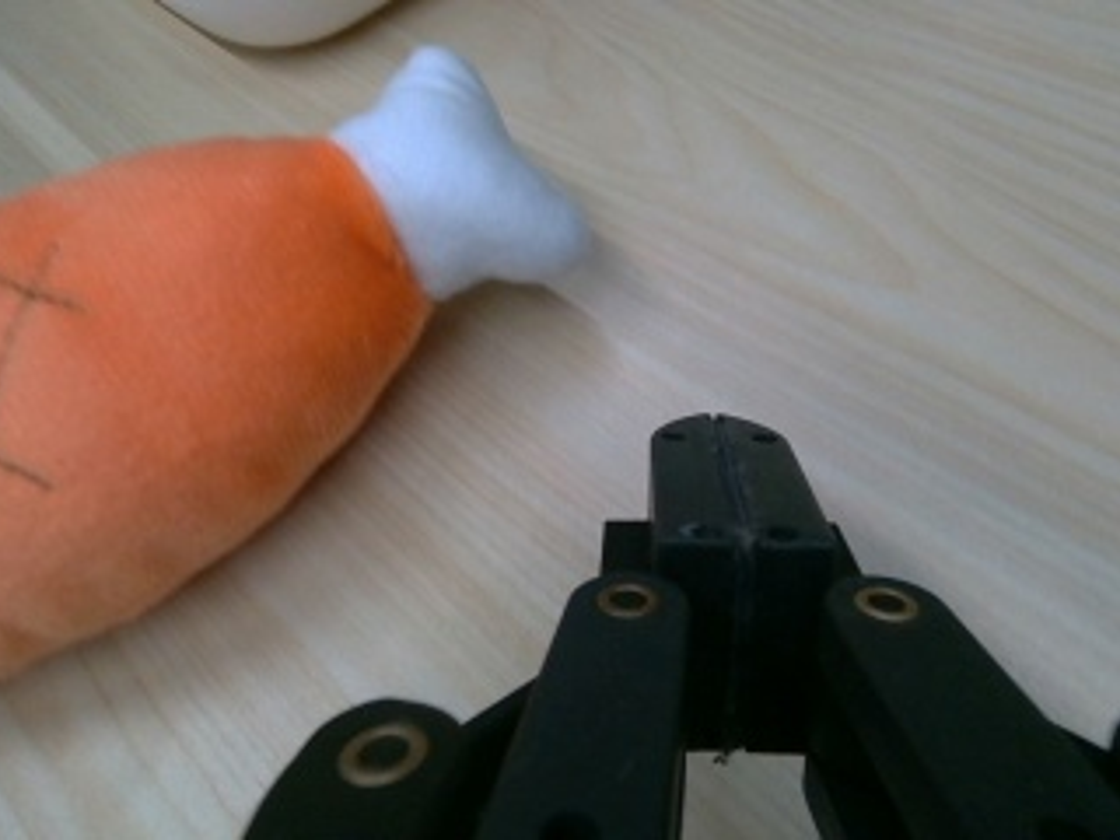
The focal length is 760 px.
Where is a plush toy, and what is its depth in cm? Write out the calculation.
Position in the image: (159, 313)
Opposite edges: (105, 166), (264, 516)
Span in the image = sqrt((264 - 105)**2 + (516 - 166)**2) = 384 px
Physical span ~ 6.2 cm
Distance from the camera = focal length * physical span / span in the image = 760 * 6.2 / 384 = 12.3 cm
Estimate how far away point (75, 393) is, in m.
0.105
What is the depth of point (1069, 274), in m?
0.159
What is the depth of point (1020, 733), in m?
0.054
